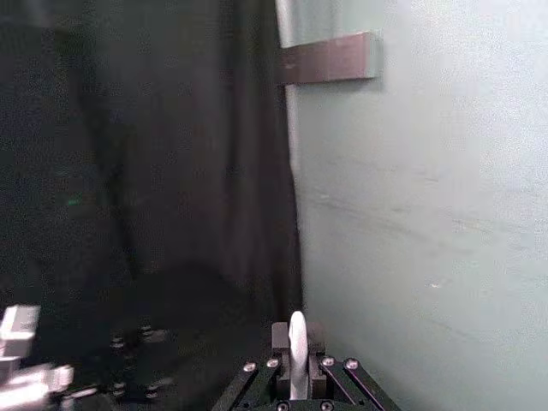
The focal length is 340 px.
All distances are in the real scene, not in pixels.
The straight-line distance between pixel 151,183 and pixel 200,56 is 34.0 centimetres.
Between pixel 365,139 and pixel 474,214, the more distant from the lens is pixel 365,139.
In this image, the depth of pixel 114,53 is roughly 73.3 centimetres.
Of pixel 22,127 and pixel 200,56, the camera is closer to pixel 22,127.
